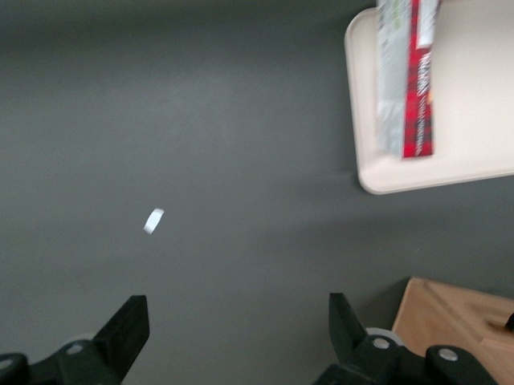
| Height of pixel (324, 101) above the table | 0 millimetres |
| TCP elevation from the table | 344 millimetres |
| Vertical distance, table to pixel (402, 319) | 30 millimetres |
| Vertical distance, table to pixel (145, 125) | 0 millimetres |
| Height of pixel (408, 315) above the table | 40 millimetres |
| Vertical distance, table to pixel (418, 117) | 100 millimetres |
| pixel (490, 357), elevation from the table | 184 millimetres |
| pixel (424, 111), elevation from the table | 101 millimetres |
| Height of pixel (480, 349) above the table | 173 millimetres |
